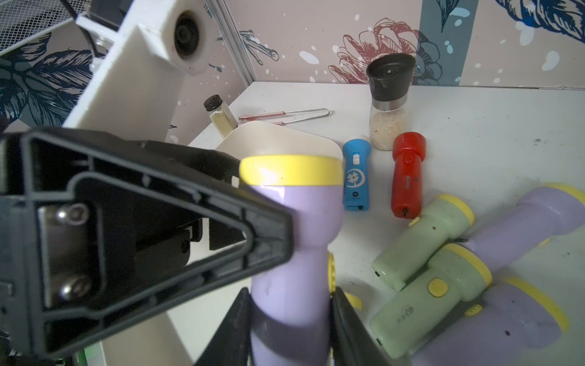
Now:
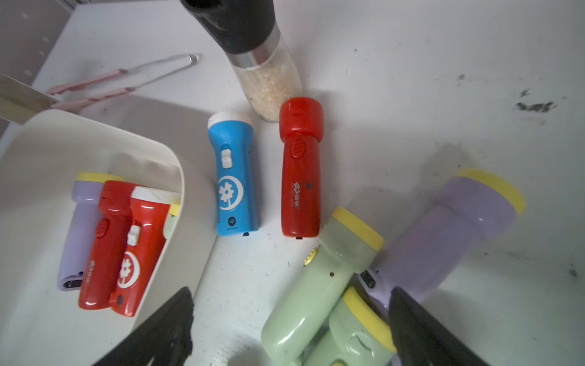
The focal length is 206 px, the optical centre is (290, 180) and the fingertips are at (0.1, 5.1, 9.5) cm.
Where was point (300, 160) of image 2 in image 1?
[410, 165]
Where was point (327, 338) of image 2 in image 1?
[427, 272]
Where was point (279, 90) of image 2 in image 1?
[397, 127]
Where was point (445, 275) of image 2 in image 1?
[528, 245]
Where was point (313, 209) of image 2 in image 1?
[418, 195]
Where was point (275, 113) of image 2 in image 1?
[389, 142]
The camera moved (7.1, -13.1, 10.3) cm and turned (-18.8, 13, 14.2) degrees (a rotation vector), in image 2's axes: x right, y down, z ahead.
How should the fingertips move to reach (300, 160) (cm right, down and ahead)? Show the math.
In image 1: (410, 165)
Lens distortion: small
Without the rotation = (410, 165) rotated by (18.8, -13, -14.2) degrees = (347, 74)
Parallax in y = 74 - 160 = -86 px
Pixels from centre = 74 - 180 = -106 px
Depth = (focal length · move down - pixels from centre · move ahead) / parallax = (206 · (-13.1) - (-106) · 10.3) / (-86) = (-2698.6 - (-1091.8)) / (-86) = -1606.8 / (-86) = 18.7 cm
Right of the camera = (x - centre x) · depth / focal length = (300 - 290) · 18.7 / 206 = 0.9 cm
Down from the camera = (y - centre y) · depth / focal length = (160 - 180) · 18.7 / 206 = -1.8 cm
Offset = (right, down, depth) - fingertips = (0.9, -1.8, 18.7) - (0.1, 5.1, 9.5) = (0.8, -6.9, 9.2) cm
Between the fingers? no
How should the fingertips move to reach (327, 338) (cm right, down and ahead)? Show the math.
In image 1: (427, 272)
Lens distortion: small
Without the rotation = (427, 272) rotated by (18.8, -13, -14.2) degrees = (369, 169)
Parallax in y = 169 - 338 = -169 px
Pixels from centre = 169 - 180 = -11 px
Depth = (focal length · move down - pixels from centre · move ahead) / parallax = (206 · (-13.1) - (-11) · 10.3) / (-169) = (-2698.6 - (-113.3)) / (-169) = -2585.3 / (-169) = 15.3 cm
Right of the camera ≈ 2.8 cm
Down from the camera ≈ 11.0 cm
Offset = (right, down, depth) - fingertips = (2.8, 11.0, 15.3) - (0.1, 5.1, 9.5) = (2.7, 5.9, 5.8) cm
Between the fingers? no
